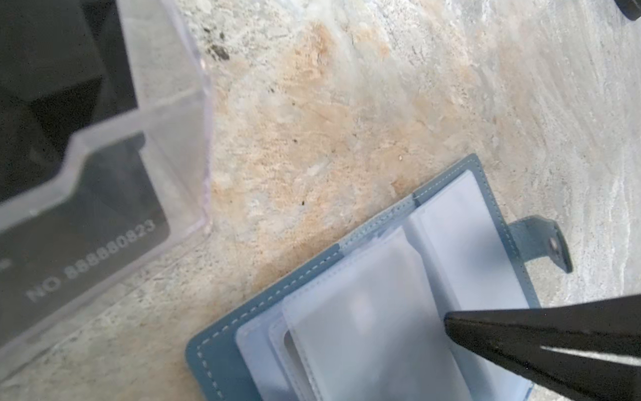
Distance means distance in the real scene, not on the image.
- Euclidean the spot at pixel 286,293–the spot at pixel 587,261: 232 mm
- the spot at pixel 573,347 camera range: 91 mm
- farthest of the spot at pixel 482,56 and the spot at pixel 286,293: the spot at pixel 482,56
- distance from camera to the spot at pixel 139,348: 80 mm
- farther of the spot at pixel 587,261 and the spot at pixel 535,364: the spot at pixel 587,261
- the spot at pixel 187,249 camera depth: 93 mm
